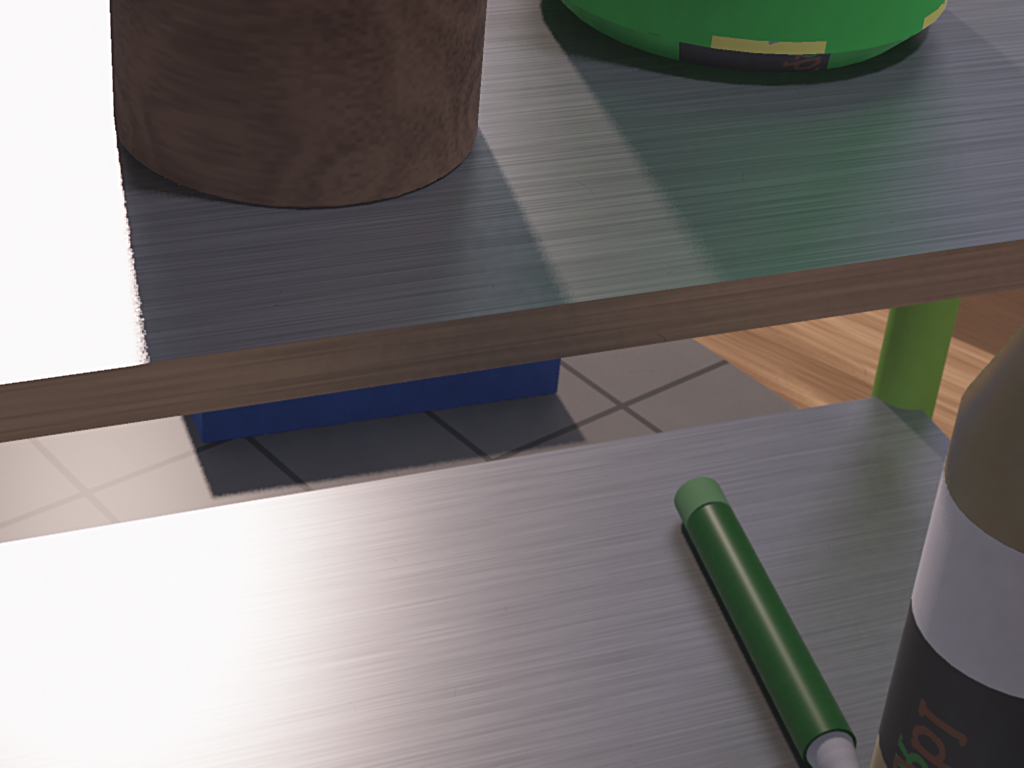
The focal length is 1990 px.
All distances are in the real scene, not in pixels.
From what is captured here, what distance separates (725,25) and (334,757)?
0.206 m

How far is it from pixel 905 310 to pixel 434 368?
33.2 cm

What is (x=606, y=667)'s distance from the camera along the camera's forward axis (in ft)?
1.574

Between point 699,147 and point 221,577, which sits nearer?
point 699,147

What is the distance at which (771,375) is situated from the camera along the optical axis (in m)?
0.613

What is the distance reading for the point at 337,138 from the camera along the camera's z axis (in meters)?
0.272

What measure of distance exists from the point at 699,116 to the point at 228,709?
21.0 centimetres

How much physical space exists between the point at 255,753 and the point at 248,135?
21.2 centimetres

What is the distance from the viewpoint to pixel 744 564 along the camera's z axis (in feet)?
1.627

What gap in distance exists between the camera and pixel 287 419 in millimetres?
561

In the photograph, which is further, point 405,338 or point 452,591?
point 452,591

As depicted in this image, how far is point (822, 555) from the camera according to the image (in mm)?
523

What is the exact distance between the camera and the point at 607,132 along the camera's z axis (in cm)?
30.5

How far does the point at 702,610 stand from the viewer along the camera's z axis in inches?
19.70

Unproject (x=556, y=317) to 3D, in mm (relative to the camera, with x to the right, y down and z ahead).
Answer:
(6, -9, 263)

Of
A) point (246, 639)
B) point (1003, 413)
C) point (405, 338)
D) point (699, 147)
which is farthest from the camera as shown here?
point (246, 639)

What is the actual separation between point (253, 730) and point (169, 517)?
0.081 m

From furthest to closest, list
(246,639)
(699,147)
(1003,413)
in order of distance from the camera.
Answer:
1. (246,639)
2. (1003,413)
3. (699,147)

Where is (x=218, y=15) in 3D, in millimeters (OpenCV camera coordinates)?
(-39, -49, 262)

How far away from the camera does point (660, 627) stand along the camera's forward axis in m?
0.494

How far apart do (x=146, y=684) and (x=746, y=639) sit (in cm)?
14.3

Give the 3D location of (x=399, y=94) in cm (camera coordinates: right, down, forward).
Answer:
(-1.5, -4.0, 27.3)
